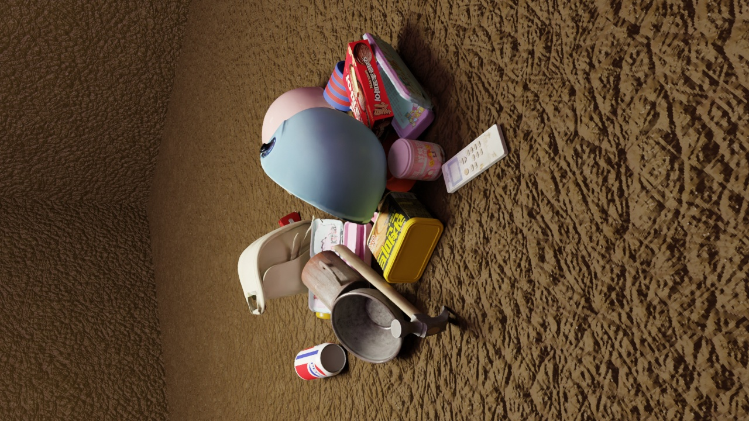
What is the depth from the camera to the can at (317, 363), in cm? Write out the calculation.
Opposite edges: (294, 366), (346, 355)
Real span parallel to the image plane: about 11.8 cm
Apparent span = sqrt((346 - 294)^2 + (366 - 355)^2) = 53 px
Focal length: about 540 px
Distance from the camera = focal length * real span / apparent span = 540 * 11.8 / 53 = 120.2 cm
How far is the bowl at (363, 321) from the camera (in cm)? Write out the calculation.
Opposite edges: (369, 288), (369, 362)
Real span parallel to the image plane: about 13.6 cm
Apparent span = 362 - 288 = 74 px
Distance from the camera = focal length * real span / apparent span = 540 * 13.6 / 74 = 99.2 cm
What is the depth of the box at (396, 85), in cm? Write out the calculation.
Opposite edges: (377, 36), (411, 139)
Real span parallel to the image plane: about 19.6 cm
Apparent span = sqrt((411 - 377)^2 + (139 - 36)^2) = 108 px
Distance from the camera = focal length * real span / apparent span = 540 * 19.6 / 108 = 98.0 cm
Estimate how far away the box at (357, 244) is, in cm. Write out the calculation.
Opposite edges: (332, 219), (328, 318)
Real span parallel to the image plane: about 20.9 cm
Apparent span = sqrt((332 - 328)^2 + (318 - 219)^2) = 99 px
Distance from the camera = focal length * real span / apparent span = 540 * 20.9 / 99 = 114.0 cm
